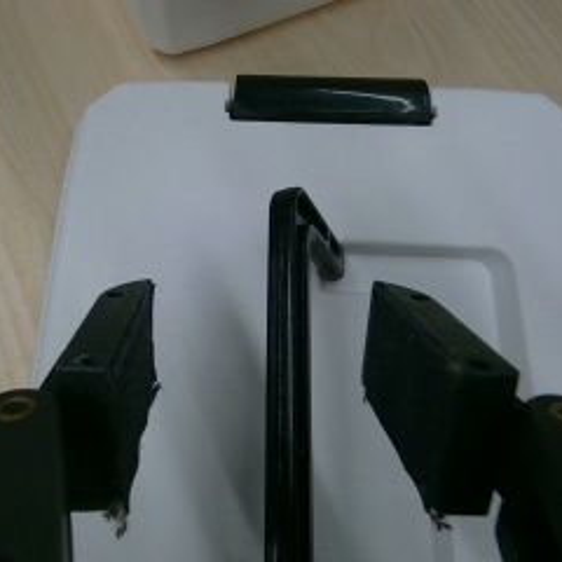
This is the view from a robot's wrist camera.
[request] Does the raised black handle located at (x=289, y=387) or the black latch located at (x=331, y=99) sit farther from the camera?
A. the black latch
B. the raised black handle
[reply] A
